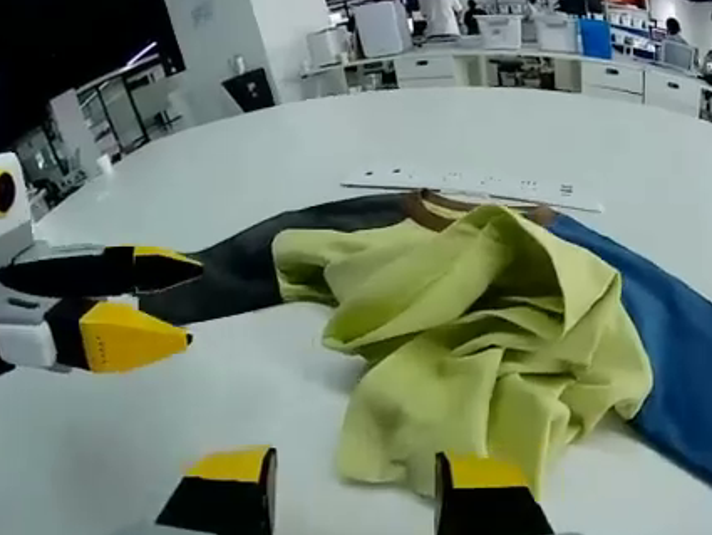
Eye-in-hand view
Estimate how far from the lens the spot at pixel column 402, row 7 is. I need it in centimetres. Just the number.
187.0
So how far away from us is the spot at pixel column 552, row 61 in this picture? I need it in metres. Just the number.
3.234
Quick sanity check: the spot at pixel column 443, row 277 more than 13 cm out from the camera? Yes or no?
yes
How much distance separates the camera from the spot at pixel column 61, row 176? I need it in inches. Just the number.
158.7
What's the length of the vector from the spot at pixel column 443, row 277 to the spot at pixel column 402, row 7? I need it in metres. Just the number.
2.447
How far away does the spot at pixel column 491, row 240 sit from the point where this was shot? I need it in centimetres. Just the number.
16.8
